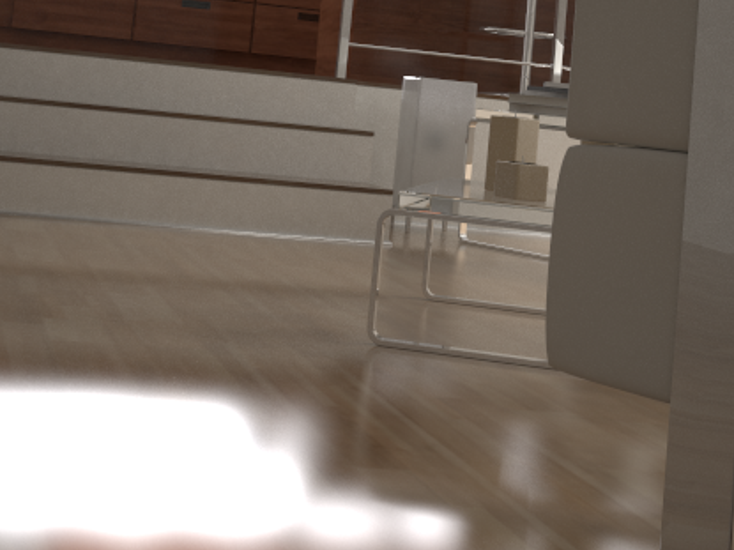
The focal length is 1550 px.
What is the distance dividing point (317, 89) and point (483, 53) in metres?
1.88

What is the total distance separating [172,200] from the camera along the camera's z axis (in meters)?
4.23

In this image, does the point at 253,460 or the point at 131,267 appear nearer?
the point at 253,460

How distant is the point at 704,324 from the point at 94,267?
216 cm

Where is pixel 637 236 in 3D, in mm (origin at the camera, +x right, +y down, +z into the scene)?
(213, -32, 1252)

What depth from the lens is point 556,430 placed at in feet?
6.80

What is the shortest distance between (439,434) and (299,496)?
40 cm

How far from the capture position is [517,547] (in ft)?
4.98

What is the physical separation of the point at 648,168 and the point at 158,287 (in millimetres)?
1881

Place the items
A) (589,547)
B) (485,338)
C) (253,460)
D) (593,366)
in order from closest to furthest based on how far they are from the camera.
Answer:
(593,366), (589,547), (253,460), (485,338)

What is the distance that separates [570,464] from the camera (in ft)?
6.19

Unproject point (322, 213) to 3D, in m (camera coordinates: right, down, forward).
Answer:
(-0.12, -0.17, 4.34)

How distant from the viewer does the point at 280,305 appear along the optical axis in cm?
295

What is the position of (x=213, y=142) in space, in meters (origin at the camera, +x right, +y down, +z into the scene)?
(-0.44, -0.37, 4.49)

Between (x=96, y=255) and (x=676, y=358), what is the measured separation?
2.35m

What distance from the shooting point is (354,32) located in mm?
6373

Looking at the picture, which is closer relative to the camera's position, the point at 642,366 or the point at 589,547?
the point at 642,366

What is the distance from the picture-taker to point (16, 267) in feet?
10.1

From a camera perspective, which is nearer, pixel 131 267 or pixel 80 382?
pixel 80 382

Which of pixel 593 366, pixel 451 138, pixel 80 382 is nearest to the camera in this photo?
pixel 593 366

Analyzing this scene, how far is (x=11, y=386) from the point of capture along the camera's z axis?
1969mm

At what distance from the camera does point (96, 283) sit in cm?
297

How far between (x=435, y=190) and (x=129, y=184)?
5.48ft
